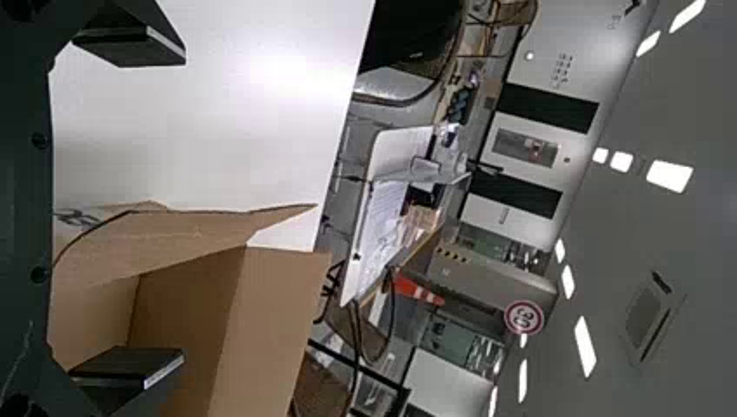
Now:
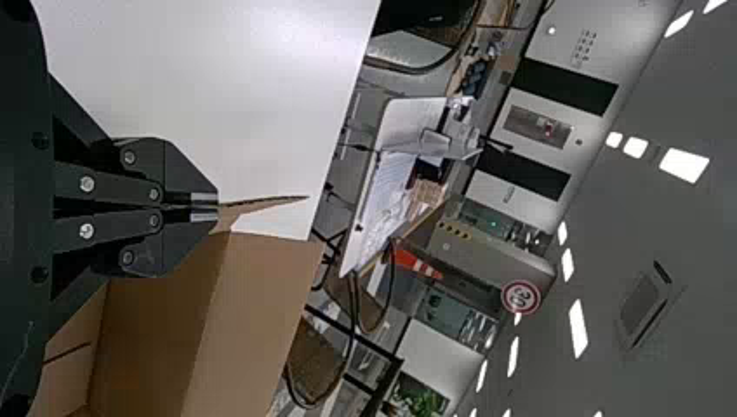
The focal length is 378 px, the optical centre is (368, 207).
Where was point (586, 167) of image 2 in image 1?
[577, 184]
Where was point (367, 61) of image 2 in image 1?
[355, 97]
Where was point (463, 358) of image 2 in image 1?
[472, 386]
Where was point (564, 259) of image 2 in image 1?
[564, 276]
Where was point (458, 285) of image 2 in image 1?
[460, 311]
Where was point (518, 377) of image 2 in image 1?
[530, 402]
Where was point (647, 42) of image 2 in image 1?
[621, 62]
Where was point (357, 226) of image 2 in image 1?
[354, 255]
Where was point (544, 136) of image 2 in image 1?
[533, 156]
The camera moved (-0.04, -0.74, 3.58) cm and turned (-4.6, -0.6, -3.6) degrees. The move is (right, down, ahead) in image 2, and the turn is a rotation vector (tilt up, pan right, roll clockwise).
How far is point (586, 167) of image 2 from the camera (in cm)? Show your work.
Same point in image 1: (577, 184)
Lens distortion: small
Corrected for the turn = (577, 184) rotated by (4.6, 0.6, 3.6) degrees = (586, 167)
Disparity in x = 586 - 586 = 0 px, too small to triangulate
Depth ≈ 886.6 cm
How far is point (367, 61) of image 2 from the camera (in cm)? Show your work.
Same point in image 1: (355, 97)
Lens distortion: small
Corrected for the turn = (355, 97) rotated by (4.6, 0.6, 3.6) degrees = (367, 63)
Disparity in y = 63 - 61 = 2 px, too small to triangulate
Depth ≈ 103.6 cm
